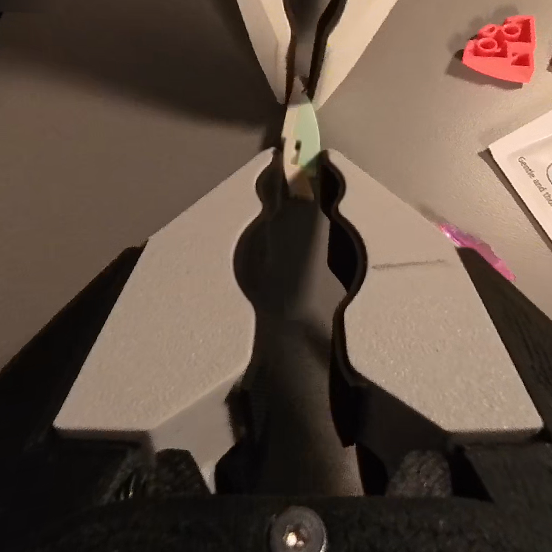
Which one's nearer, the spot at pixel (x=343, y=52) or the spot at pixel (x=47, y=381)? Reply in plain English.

the spot at pixel (x=47, y=381)

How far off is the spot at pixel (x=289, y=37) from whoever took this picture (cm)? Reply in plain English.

Somewhere near 12.8 cm.

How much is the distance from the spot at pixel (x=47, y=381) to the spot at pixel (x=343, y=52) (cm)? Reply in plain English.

My estimate is 11.1 cm.

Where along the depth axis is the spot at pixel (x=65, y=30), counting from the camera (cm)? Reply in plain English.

That's 15.5 cm.

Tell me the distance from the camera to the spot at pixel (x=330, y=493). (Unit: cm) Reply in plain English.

Its depth is about 14.1 cm.

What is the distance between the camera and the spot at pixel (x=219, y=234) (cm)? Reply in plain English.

Somewhere near 10.0 cm.

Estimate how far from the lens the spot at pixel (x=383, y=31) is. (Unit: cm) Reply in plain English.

Maybe 16.0 cm.

